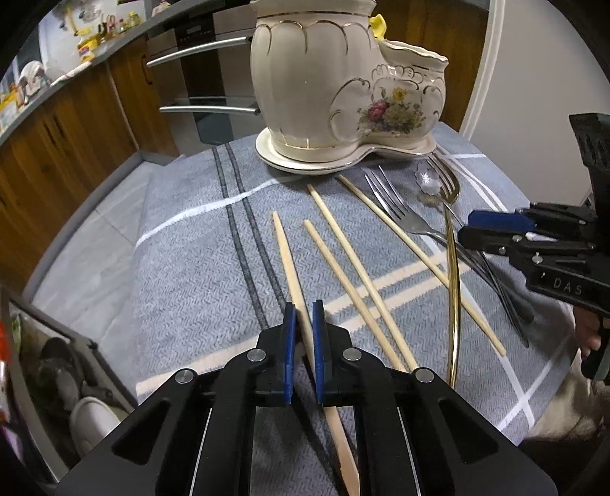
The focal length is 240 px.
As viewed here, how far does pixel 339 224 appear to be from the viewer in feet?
0.547

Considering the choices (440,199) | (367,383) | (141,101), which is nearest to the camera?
(367,383)

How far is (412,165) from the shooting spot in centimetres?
21.2

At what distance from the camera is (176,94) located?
625 mm

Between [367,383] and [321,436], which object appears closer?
[367,383]

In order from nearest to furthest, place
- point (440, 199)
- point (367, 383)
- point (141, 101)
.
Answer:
point (367, 383)
point (440, 199)
point (141, 101)

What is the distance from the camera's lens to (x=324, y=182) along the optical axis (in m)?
0.192

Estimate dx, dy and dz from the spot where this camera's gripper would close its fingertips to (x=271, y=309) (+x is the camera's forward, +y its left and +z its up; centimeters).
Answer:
(0.0, 1.9, 0.2)

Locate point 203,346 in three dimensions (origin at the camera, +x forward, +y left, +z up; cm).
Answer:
(11.6, 5.7, -5.3)

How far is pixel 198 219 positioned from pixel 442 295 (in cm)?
18.3

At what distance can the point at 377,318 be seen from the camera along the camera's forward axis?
12.7 cm

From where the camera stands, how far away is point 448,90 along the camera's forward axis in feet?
1.030

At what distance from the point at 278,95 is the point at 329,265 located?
116mm

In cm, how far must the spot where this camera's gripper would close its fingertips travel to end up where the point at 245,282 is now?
4.0

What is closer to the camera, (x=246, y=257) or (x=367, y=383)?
(x=367, y=383)

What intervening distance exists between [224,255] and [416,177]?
0.179 m

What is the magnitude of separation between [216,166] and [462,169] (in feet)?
0.876

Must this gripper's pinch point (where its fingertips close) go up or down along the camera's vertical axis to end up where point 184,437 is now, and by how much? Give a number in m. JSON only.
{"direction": "down", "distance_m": 0.018}

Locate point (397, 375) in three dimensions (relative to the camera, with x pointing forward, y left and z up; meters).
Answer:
(0.070, -0.033, -0.044)

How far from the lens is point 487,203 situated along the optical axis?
0.184 metres

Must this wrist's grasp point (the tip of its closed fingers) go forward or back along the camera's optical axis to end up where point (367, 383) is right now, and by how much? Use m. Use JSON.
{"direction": "back", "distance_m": 0.068}

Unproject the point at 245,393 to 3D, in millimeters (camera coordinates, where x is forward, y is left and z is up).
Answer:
(60, 18, -42)

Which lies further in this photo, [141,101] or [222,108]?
[141,101]

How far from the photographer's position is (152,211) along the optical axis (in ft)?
0.580

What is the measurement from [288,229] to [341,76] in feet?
0.356

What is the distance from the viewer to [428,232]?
0.533 feet

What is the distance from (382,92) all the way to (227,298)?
17.6cm
